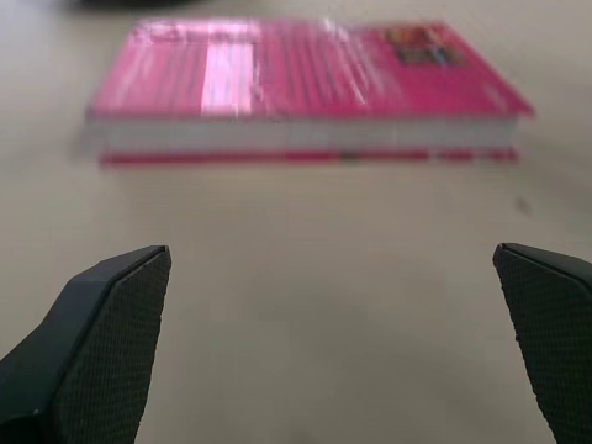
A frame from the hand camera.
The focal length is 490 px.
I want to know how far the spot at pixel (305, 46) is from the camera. Somewhere near 30.3 cm.
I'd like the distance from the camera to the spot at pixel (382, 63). Approximately 28.3 cm.
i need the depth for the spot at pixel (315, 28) 32.8 cm or so.
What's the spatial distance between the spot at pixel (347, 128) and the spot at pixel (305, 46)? About 9.5 cm apart.
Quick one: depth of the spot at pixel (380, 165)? Around 24.0 cm.
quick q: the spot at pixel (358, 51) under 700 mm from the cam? yes
